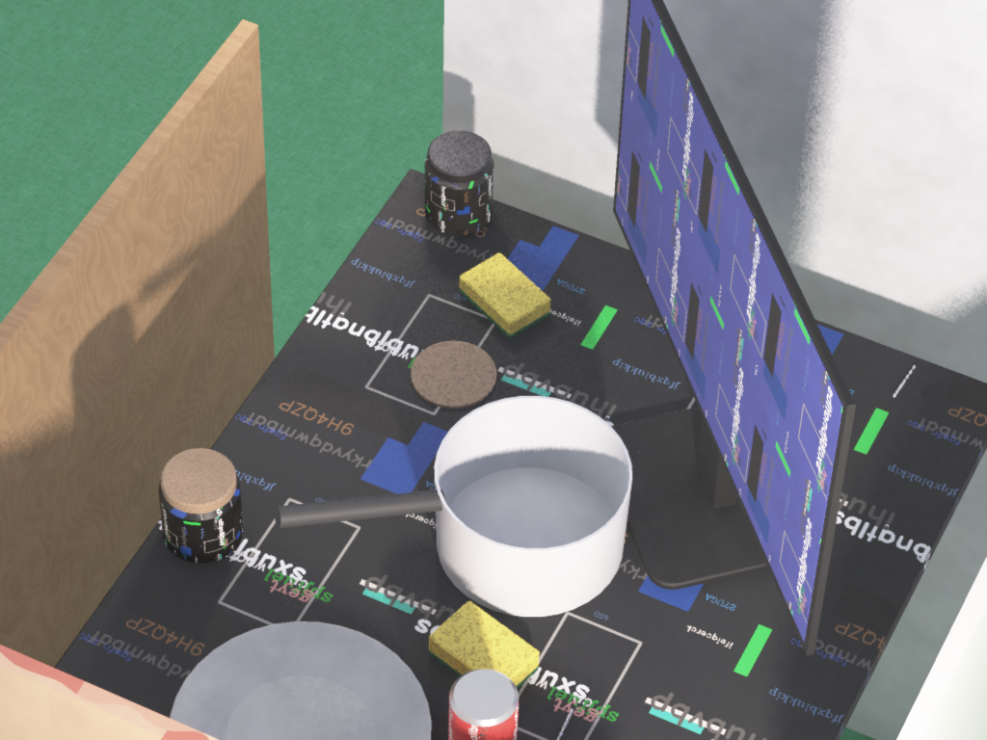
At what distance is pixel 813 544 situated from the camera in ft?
9.66

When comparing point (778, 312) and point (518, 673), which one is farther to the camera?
point (518, 673)

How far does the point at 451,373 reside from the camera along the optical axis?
3426 millimetres

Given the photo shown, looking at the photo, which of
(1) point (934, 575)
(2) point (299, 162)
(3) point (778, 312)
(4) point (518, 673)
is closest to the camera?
(3) point (778, 312)

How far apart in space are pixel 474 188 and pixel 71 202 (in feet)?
4.66

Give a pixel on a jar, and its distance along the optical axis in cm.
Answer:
[200, 506], 318.6 cm

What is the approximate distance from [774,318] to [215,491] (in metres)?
0.63

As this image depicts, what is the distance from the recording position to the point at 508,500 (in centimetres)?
331.5

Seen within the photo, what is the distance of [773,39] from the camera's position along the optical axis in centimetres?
337.3

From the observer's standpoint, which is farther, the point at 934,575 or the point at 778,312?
the point at 934,575

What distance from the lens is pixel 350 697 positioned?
315.1cm

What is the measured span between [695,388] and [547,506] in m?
0.21

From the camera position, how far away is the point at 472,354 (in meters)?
3.44

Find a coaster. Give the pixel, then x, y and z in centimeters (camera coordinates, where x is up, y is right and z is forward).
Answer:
(453,374), at (-0.5, -4.3, 342.6)

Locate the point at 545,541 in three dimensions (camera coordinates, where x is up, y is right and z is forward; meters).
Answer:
(-0.178, 0.053, 3.281)

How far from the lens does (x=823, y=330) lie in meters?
3.48

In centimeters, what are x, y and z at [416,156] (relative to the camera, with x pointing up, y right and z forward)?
(32.7, -11.7, 485.9)

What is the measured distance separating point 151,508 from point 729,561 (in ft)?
2.84

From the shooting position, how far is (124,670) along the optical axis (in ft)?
10.40
